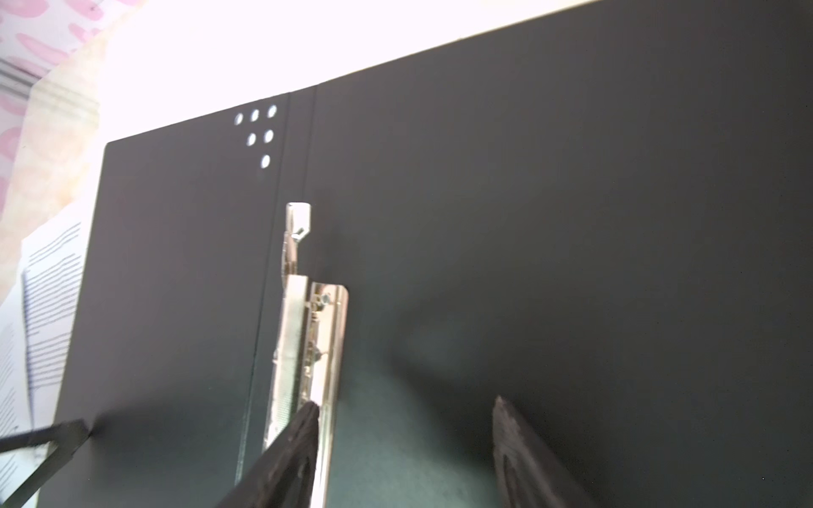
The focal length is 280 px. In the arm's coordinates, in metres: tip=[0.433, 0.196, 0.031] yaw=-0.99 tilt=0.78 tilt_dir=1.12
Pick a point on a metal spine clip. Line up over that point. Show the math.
Metal spine clip: at (314, 302)
Spot straight below the gripper: (420, 402)
Error right in the picture ≈ -0.048 m
Error up in the picture ≈ 0.036 m
Picture right, in the arm's axes = (cos(yaw), sin(yaw)) = (cos(-0.99), sin(-0.99)) = (0.549, -0.836)
Picture up, in the arm's axes = (-sin(yaw), cos(yaw)) = (0.836, 0.549)
Move = error right × picture right + error up × picture up = -0.048 × (0.549, -0.836) + 0.036 × (0.836, 0.549) = (0.004, 0.060) m
Goal = tip + move = (0.433, 0.196) + (0.004, 0.060) = (0.437, 0.256) m
Distance to move = √(0.004² + 0.060²) = 0.060 m
Lined up already (within 0.02 m)? 0.060 ≥ 0.02, so no
